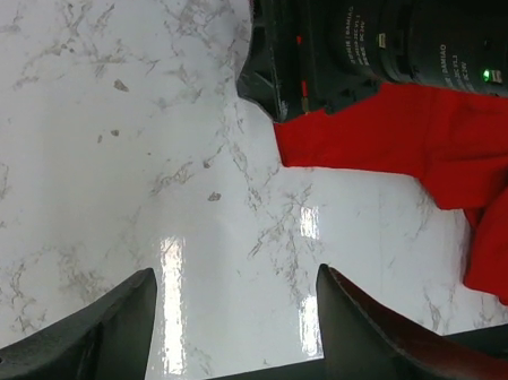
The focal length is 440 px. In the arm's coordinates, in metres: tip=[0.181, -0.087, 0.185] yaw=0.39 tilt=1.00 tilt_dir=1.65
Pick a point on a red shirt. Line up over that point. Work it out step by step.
Red shirt: at (505, 200)
Going straight down, the gripper lands at: (126, 263)
Error right in the picture ≈ 0.367 m
Error up in the picture ≈ 0.057 m
Picture right, in the arm's axes = (cos(yaw), sin(yaw)) = (cos(0.39), sin(0.39)) = (0.925, 0.380)
Picture up, in the arm's axes = (-sin(yaw), cos(yaw)) = (-0.380, 0.925)
Move = error right · picture right + error up · picture up = 0.367 · (0.925, 0.380) + 0.057 · (-0.380, 0.925) = (0.318, 0.192) m
Goal = tip + move = (0.181, -0.087) + (0.318, 0.192) = (0.499, 0.105) m
Distance to move = √(0.318² + 0.192²) = 0.371 m
Lined up before moving (within 0.02 m)? 0.371 ≥ 0.02, so no
